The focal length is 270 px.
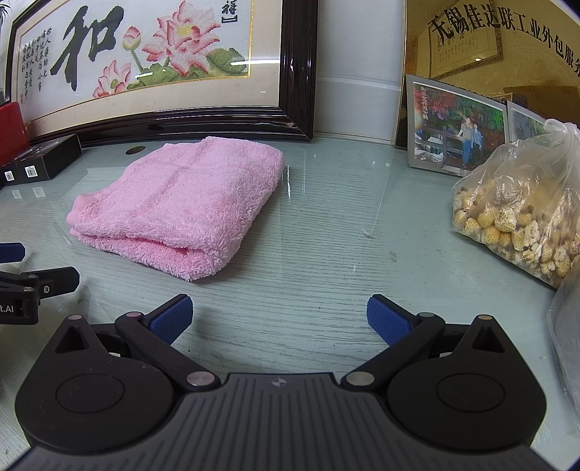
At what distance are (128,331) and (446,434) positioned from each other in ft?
0.29

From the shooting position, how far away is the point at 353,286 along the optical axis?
6.78 inches

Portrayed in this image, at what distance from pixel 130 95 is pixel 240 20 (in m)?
0.22

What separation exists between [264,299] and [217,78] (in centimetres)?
33.2

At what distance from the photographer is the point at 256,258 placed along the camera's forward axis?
192mm

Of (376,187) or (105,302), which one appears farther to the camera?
(376,187)

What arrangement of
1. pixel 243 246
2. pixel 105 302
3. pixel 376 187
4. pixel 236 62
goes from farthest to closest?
pixel 236 62 → pixel 376 187 → pixel 243 246 → pixel 105 302

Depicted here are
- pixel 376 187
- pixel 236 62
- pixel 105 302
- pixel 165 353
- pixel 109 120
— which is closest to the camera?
pixel 165 353

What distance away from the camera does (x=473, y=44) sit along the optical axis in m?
0.24

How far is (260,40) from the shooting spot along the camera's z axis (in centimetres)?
30.2

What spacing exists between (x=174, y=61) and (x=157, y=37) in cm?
6.3

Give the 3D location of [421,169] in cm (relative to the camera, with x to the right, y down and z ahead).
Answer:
(18.2, -9.2, 31.6)

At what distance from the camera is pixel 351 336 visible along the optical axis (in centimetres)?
14.4

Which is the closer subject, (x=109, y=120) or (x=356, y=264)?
(x=356, y=264)

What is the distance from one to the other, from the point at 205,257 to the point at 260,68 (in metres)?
0.30

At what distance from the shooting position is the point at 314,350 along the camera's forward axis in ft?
0.45

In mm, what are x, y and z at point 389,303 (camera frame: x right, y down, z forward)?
(49, 30, 116)

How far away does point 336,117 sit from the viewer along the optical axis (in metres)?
0.40

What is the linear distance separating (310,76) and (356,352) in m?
0.33

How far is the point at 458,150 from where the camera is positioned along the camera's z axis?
0.987 feet

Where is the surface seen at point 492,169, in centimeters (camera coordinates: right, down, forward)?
(19.0, -6.3, 18.5)

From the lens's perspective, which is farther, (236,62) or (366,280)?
(236,62)

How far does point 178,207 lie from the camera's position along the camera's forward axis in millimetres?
184
